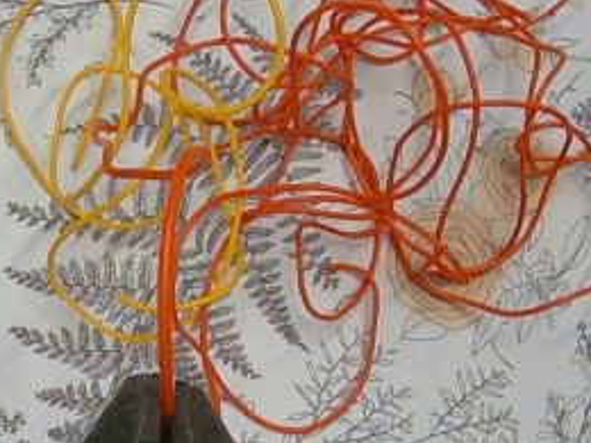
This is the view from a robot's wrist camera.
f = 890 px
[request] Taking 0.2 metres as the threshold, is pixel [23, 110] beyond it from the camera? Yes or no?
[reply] Yes.
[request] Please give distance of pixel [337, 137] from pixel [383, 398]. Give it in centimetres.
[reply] Approximately 8.5 centimetres.
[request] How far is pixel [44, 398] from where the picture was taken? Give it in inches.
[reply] Approximately 10.1 inches.
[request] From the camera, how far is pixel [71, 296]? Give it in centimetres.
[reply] Approximately 26.4 centimetres.
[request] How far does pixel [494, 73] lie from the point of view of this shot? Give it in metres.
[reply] Approximately 0.317 metres.
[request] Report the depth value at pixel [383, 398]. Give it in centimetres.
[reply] Approximately 28.6 centimetres.
